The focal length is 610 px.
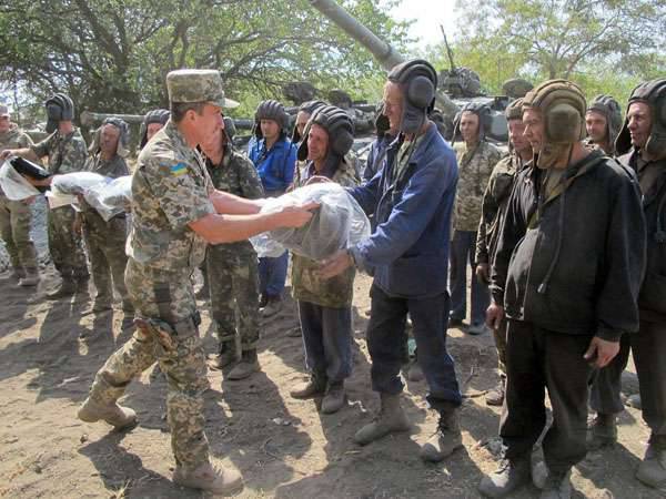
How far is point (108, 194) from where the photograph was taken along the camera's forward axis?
5.37 meters

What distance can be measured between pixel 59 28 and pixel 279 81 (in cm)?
619

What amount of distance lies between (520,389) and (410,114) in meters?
1.56

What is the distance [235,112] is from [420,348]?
19.7 m

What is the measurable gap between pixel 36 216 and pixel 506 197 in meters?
8.39

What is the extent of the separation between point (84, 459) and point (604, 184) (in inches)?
128

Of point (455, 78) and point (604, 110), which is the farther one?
point (455, 78)

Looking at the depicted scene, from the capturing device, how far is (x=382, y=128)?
409 centimetres

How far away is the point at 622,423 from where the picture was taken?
160 inches

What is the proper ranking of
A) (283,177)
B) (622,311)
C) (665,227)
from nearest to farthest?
(622,311), (665,227), (283,177)

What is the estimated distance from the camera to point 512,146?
14.9 ft

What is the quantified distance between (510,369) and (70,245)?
17.6ft

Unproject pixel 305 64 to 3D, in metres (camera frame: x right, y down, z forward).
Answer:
(-0.82, -5.56, 18.38)

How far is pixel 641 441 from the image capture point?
3814 mm

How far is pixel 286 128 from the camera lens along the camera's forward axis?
6.31 m

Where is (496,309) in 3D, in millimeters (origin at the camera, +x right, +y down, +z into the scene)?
(930, 343, 3471)

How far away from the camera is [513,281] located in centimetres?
301

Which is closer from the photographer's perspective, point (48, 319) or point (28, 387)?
point (28, 387)

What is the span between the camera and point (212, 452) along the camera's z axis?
12.6 ft

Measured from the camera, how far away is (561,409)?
2953mm

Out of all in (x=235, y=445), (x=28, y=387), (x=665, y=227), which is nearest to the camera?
(x=665, y=227)

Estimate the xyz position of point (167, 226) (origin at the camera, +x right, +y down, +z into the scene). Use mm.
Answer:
(-861, -118, 3170)
